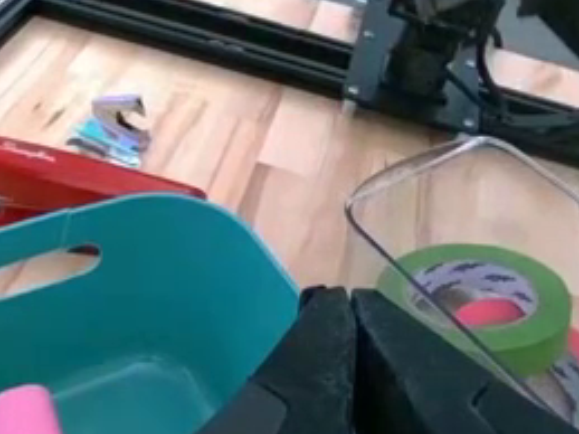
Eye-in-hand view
1. How far away does the surface at [278, 126] sit from the point where this was shot in centimeters?
Along the camera's viewing axis, the surface at [278, 126] is 62.8 cm out.
2. dist the small stapler remover at [110, 128] to the surface at [526, 227] in centimeters?
Measured in 3D, the distance from the small stapler remover at [110, 128] to the surface at [526, 227] is 34.4 cm.
3. How far away from the viewer does the small stapler remover at [110, 128] sit in centimeters?
From where the picture was taken, the small stapler remover at [110, 128] is about 55.9 cm away.
4. Check whether the surface at [466, 294] lies at a greater depth than the surface at [425, 3]. True or false?
True
5. Let me know the depth of the surface at [229, 374]. In centimeters, please.
Along the camera's viewing axis, the surface at [229, 374] is 40.3 cm out.
6. How distant is the surface at [229, 374] from the surface at [278, 126] in centimeters?
The real-world distance between the surface at [278, 126] and the surface at [229, 374] is approximately 28.0 cm.
7. Distance between the surface at [425, 3] and the surface at [504, 321] please
In centimeters, please.
The actual distance between the surface at [425, 3] and the surface at [504, 321] is close to 19.1 cm.
8. Is it the surface at [175, 323] or the surface at [526, 227] that's farther from the camera?
For the surface at [175, 323] versus the surface at [526, 227], the deeper object is the surface at [526, 227].
